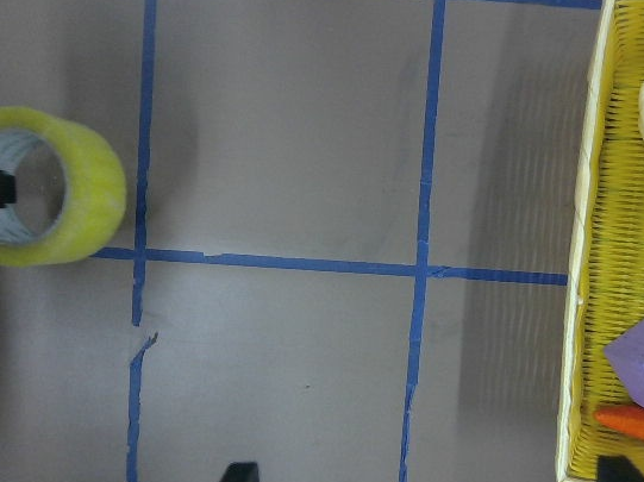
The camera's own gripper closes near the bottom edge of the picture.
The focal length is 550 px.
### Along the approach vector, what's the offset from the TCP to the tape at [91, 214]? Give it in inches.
9.3 inches

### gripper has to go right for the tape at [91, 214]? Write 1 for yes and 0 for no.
0

